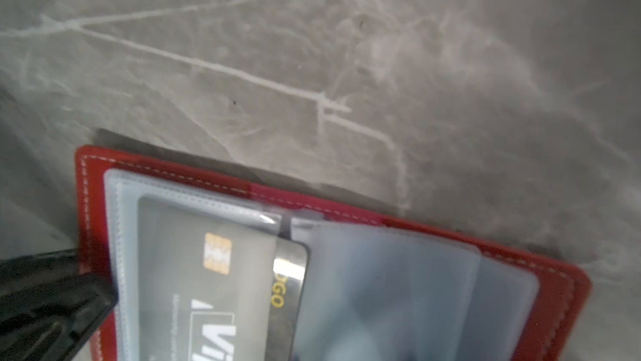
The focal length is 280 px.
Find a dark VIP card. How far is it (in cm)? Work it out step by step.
Position in the image: (214, 305)
Edge pixels: (138, 314), (291, 342)
Apparent size = √((291 - 138)² + (342 - 314)²) = 156 px
Real size ≈ 5.8 cm
Distance = focal length · real size / apparent size = 280 · 5.8 / 156 = 10.4 cm
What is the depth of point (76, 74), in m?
0.090
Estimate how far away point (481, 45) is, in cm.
7.1
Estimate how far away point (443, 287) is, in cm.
8.4
